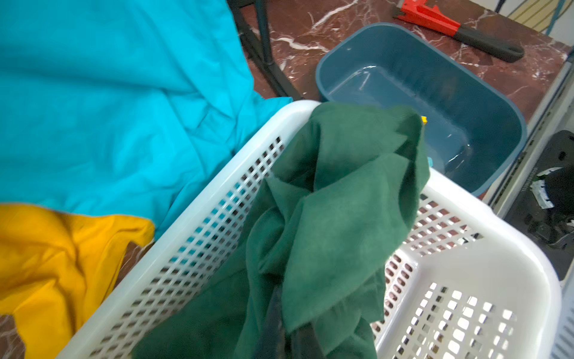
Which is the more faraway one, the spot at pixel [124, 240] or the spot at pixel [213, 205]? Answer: the spot at pixel [124, 240]
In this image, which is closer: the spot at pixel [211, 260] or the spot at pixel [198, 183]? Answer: the spot at pixel [211, 260]
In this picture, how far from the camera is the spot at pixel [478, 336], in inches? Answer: 6.5 in
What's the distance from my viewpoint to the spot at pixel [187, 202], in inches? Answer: 10.8 in
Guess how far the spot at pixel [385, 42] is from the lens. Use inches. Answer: 12.3 in
